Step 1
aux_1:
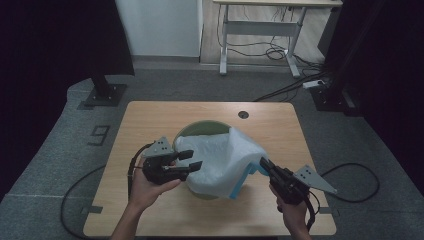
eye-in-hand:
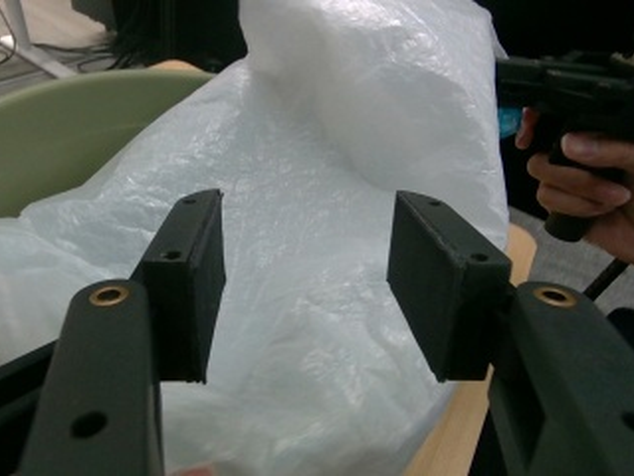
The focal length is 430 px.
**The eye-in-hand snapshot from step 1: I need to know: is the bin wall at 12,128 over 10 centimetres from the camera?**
Yes

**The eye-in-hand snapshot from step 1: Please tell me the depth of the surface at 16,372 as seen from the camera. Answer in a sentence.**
The range from the camera to the surface at 16,372 is 6.5 centimetres.

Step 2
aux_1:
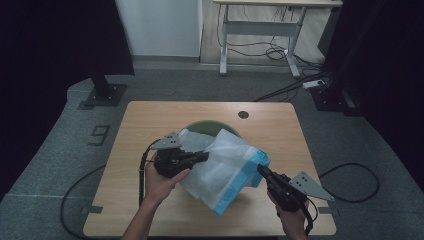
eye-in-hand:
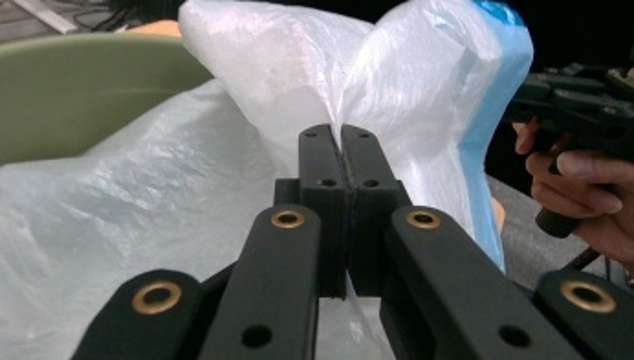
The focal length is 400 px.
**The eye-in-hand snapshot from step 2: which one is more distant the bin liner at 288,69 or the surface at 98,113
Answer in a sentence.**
Comparing the surface at 98,113 and the bin liner at 288,69, the more distant object is the surface at 98,113.

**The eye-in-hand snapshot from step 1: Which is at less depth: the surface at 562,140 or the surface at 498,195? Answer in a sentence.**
Measured from the camera, the closer of the surface at 562,140 and the surface at 498,195 is the surface at 498,195.

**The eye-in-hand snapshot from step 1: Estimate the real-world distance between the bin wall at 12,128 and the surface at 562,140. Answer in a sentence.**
A straight line from the bin wall at 12,128 to the surface at 562,140 would be 28.2 centimetres long.

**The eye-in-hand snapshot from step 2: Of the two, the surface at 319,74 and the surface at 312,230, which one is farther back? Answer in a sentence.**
Between the surface at 319,74 and the surface at 312,230, the object deeper in the scene is the surface at 319,74.

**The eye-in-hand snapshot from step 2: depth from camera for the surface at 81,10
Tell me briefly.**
The depth of the surface at 81,10 is 176.0 centimetres.

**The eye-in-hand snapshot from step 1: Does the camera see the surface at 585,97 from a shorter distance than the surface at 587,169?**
Yes

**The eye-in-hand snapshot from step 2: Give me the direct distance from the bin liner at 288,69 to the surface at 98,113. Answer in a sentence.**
The surface at 98,113 lies at a distance from the bin liner at 288,69 of about 13.3 centimetres.

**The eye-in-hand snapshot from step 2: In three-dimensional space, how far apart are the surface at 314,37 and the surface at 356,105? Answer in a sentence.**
The surface at 356,105 lies at a distance from the surface at 314,37 of about 3.2 centimetres.

